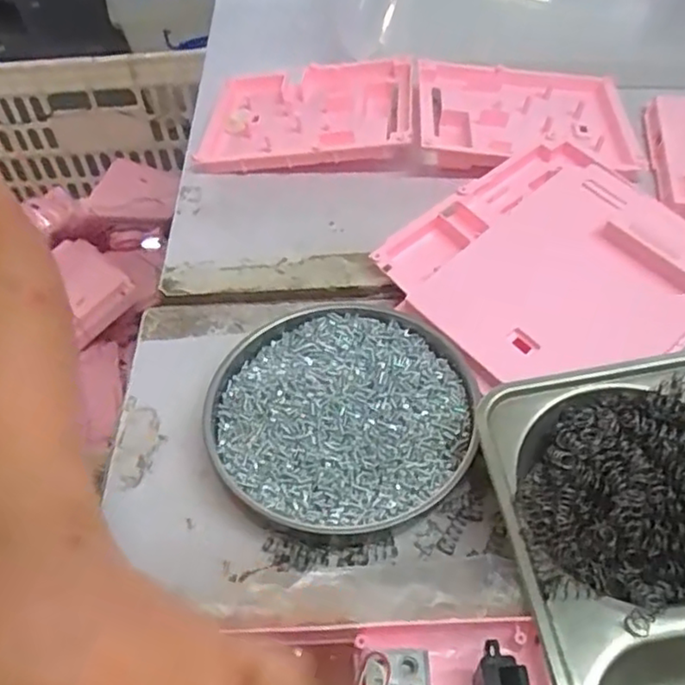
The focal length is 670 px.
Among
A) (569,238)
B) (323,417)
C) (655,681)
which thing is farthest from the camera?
(569,238)

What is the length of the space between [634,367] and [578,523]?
8.1cm

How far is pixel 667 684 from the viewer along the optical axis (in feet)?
0.832

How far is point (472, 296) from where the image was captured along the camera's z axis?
403 mm

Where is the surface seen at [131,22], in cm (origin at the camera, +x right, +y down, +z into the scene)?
(-47.1, -71.3, 151.5)

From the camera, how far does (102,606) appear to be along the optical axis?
196 millimetres

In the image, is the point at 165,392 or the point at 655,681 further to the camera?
the point at 165,392

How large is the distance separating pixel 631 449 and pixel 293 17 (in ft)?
1.765

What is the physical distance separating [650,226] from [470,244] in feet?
0.324

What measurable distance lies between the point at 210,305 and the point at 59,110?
1009mm

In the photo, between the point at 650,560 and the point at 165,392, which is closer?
the point at 650,560

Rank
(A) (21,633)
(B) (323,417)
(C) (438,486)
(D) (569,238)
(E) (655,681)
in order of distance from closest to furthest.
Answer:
(A) (21,633) < (E) (655,681) < (C) (438,486) < (B) (323,417) < (D) (569,238)

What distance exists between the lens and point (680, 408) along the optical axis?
11.62 inches

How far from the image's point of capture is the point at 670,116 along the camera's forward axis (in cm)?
50.8

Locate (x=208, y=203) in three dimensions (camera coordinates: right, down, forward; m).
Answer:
(-0.095, -0.098, 0.478)

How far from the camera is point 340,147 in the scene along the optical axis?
0.469 metres

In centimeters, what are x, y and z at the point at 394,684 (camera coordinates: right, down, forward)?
(1.9, 12.4, 24.2)

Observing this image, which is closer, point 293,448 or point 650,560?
point 650,560

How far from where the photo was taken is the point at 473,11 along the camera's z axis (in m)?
0.980

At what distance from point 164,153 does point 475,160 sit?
3.143 feet

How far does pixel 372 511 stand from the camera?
0.310 meters

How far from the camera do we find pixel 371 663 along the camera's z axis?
0.801 feet

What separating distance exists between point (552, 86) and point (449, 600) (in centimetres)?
42.3
